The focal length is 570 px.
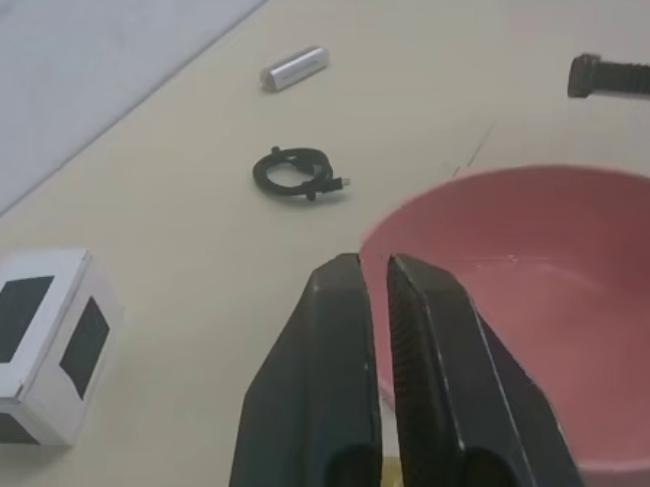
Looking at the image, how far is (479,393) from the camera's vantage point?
0.206 feet

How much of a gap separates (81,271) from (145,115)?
13.33 inches

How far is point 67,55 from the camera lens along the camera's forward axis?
60.5 cm

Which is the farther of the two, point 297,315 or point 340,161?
point 340,161

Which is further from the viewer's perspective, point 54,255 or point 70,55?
point 70,55

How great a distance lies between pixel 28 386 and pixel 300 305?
1.039ft

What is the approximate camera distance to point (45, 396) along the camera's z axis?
34.9 cm

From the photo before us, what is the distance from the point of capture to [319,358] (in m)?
0.07

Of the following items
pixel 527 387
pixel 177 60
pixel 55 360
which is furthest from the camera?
pixel 177 60

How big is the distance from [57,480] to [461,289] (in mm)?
369

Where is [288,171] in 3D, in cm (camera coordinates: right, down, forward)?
(-3.2, -6.4, 50.9)

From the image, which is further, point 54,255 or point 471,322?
point 54,255

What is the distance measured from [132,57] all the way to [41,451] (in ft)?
1.52

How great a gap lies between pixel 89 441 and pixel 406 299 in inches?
14.24

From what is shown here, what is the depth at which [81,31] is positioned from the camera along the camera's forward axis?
2.005ft

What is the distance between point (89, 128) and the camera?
0.65 meters

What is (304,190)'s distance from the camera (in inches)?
18.58

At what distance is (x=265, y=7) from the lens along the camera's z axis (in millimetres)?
833

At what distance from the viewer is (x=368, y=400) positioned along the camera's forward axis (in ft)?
0.20

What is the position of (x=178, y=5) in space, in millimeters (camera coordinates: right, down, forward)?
(-181, -295, 704)

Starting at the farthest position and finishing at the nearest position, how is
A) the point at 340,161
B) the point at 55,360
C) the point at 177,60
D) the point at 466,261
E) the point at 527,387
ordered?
the point at 177,60
the point at 340,161
the point at 55,360
the point at 466,261
the point at 527,387

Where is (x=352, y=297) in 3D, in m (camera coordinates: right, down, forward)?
(0.004, 0.007, 0.075)

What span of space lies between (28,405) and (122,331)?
109 mm
